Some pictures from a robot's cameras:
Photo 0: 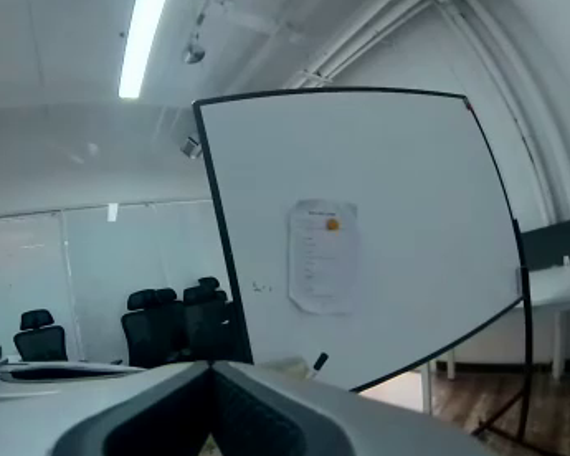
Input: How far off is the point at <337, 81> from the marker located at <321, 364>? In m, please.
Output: 2.72m
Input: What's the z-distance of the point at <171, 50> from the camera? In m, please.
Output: 2.24m
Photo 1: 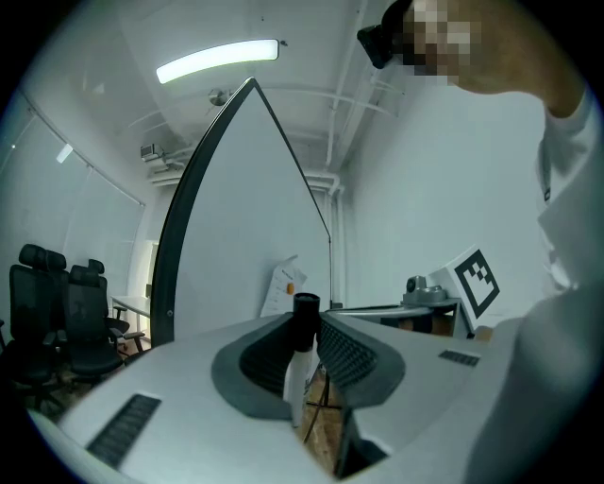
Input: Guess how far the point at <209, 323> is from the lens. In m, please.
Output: 0.13m
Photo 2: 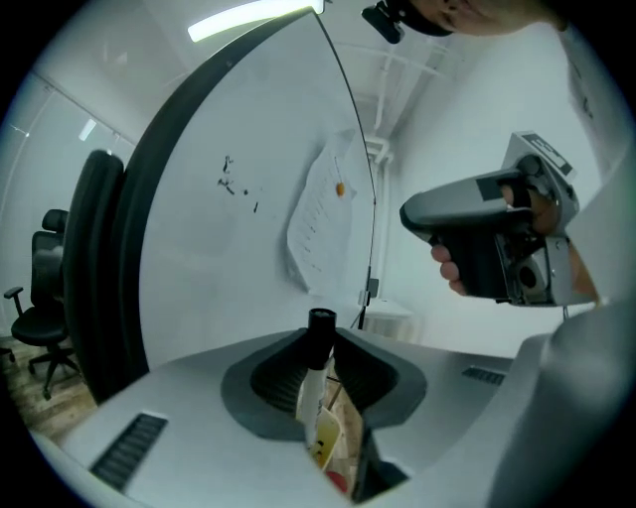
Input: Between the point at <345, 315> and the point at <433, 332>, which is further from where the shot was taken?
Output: the point at <433, 332>
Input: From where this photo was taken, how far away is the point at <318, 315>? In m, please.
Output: 0.10m
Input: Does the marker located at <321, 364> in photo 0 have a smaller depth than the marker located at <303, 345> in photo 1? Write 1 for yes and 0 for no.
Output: 0
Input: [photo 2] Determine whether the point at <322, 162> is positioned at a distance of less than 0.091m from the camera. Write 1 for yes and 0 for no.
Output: 0
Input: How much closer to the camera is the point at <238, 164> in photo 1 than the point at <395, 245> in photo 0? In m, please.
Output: 0.54m
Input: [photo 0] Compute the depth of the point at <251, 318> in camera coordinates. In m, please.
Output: 0.58m
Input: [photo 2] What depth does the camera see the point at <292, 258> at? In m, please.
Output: 0.16m
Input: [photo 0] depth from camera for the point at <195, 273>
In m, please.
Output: 3.09m
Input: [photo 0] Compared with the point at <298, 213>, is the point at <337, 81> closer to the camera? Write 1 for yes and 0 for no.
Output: 0
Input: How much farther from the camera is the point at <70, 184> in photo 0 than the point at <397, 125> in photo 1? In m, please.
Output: 1.14m
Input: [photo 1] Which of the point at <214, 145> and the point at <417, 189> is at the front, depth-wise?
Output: the point at <214, 145>
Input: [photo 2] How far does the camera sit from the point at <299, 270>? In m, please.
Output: 0.17m
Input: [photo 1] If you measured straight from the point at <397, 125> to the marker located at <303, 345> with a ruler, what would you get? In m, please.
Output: 2.07m
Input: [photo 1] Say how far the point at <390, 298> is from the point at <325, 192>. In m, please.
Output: 1.81m
